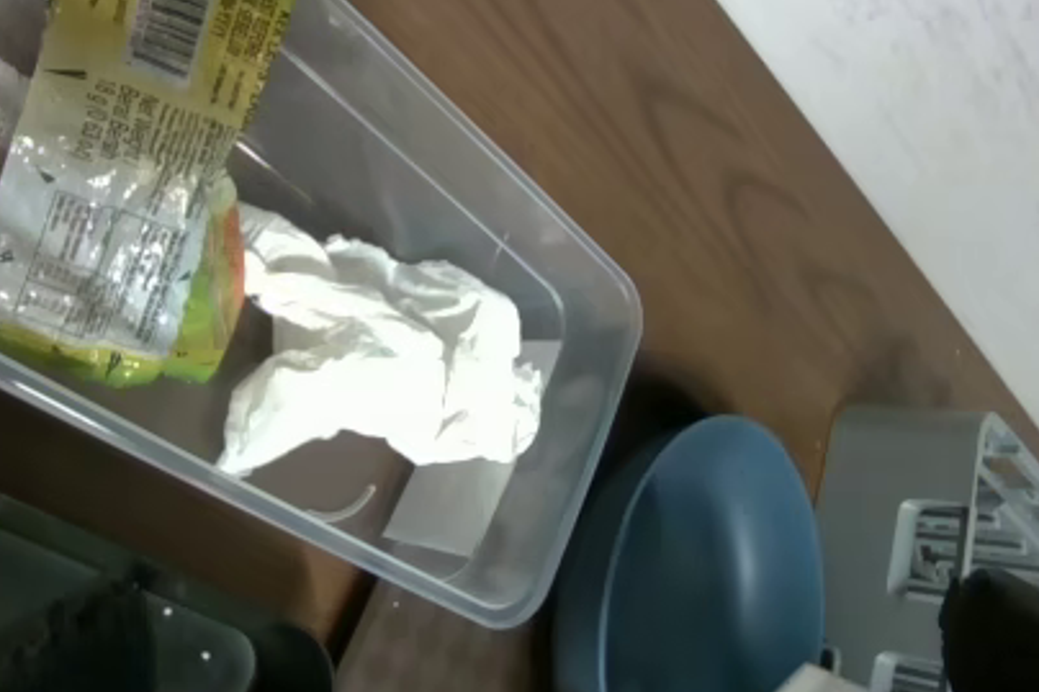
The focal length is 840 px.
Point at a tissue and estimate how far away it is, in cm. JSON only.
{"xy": [392, 369], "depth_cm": 28.5}
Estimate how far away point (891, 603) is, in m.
0.507
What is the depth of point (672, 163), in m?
0.493
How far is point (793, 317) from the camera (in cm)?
57.0
